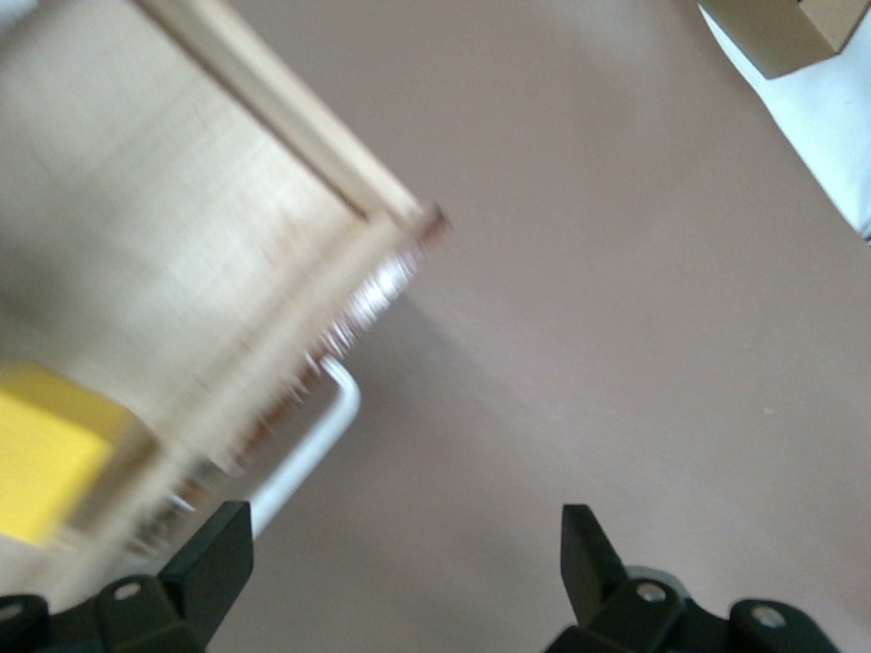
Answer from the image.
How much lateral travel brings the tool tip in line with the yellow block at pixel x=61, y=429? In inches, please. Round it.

From here, 5 inches left.

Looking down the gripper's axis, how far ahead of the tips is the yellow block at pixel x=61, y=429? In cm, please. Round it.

About 4 centimeters.

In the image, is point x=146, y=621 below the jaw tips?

Yes.

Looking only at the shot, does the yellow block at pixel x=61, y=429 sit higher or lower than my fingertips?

In the shot, the yellow block at pixel x=61, y=429 appears higher than the fingertips.

